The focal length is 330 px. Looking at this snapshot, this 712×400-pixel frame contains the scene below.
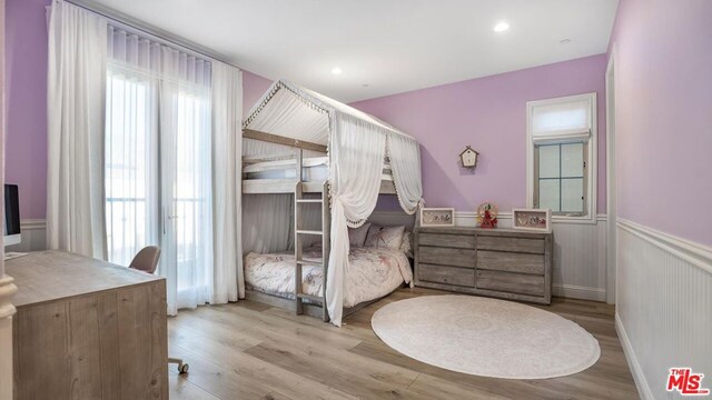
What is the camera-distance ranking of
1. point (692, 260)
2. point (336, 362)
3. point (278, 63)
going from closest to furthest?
point (692, 260), point (336, 362), point (278, 63)

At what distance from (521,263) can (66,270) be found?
3.78m

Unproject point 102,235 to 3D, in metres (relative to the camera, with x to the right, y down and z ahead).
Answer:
(-2.08, 0.29, 2.70)

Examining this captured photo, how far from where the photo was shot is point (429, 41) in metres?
3.29

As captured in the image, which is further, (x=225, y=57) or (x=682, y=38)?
(x=225, y=57)

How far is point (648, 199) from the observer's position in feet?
5.83

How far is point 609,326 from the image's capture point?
288 centimetres

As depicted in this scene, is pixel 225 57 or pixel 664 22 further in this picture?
pixel 225 57

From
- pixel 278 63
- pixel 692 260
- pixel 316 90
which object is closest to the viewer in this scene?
pixel 692 260

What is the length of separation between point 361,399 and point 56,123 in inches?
113

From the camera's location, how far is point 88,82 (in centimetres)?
263

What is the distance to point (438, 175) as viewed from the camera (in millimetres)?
4609

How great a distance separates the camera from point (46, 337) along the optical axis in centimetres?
117

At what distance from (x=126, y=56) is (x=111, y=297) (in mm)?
2505

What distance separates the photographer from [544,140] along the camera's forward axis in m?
3.94

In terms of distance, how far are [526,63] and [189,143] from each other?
12.7 feet

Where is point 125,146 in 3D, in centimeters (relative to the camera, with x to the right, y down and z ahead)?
(-201, -47, 287)

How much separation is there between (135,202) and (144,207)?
0.08m

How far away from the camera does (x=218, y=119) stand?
3545 mm

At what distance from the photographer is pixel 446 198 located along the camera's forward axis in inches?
179

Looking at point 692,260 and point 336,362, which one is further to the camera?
point 336,362

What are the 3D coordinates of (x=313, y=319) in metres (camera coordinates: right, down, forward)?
(-0.40, 1.13, 3.10)

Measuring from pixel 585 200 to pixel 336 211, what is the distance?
2906mm
